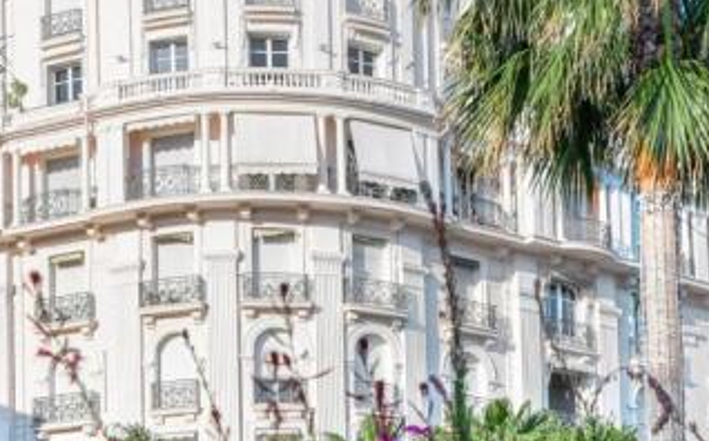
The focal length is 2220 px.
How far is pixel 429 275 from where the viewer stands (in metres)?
48.9

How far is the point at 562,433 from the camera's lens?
34.9 m

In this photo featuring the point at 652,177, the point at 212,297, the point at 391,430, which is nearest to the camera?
the point at 391,430

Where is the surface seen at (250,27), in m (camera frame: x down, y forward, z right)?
(-4.11, 47.38, -2.21)

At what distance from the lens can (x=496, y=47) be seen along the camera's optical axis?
1731cm

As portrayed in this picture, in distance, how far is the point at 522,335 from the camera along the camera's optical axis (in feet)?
162

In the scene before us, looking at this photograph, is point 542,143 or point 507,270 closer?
point 542,143

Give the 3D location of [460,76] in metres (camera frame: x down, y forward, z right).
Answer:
(-1.14, 17.59, 0.84)

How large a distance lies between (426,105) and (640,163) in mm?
31960

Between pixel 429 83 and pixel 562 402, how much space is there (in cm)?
821

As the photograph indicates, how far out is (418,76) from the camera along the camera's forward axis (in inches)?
1933

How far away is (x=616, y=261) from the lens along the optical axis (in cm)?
5195

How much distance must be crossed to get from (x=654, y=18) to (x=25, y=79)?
3502 centimetres

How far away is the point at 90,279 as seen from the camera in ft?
157

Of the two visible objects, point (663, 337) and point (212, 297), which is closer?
point (663, 337)

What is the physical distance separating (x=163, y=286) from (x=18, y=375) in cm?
411

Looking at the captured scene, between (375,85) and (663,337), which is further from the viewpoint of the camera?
(375,85)

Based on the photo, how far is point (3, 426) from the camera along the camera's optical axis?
4767 centimetres

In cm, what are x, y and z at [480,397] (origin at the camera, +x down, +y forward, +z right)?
(386, 4840, 274)

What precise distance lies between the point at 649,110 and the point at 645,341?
66.9 inches

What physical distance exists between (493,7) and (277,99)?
29.5 meters

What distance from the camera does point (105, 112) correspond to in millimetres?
47554

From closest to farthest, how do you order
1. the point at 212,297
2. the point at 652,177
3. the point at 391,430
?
the point at 391,430 → the point at 652,177 → the point at 212,297
